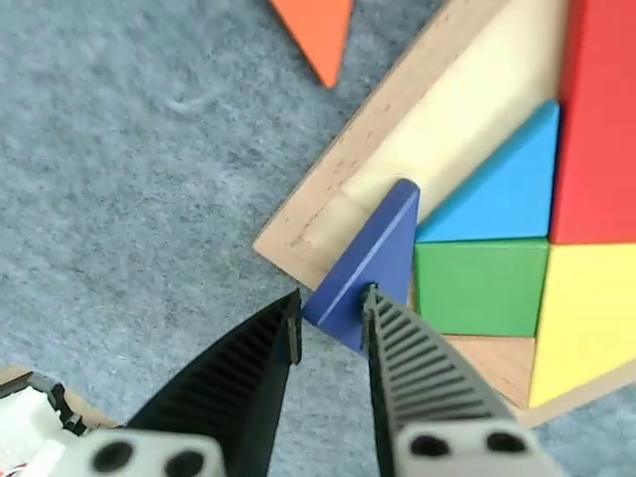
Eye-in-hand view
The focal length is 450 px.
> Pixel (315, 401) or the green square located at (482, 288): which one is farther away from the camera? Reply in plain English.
Pixel (315, 401) lies farther out.
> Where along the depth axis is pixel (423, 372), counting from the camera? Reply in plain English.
Around 9 cm.
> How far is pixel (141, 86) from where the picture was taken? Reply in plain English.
It's 13 cm away.
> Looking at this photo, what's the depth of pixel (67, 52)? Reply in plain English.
Its depth is about 13 cm.
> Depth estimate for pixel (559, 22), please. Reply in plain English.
Somewhere near 10 cm.
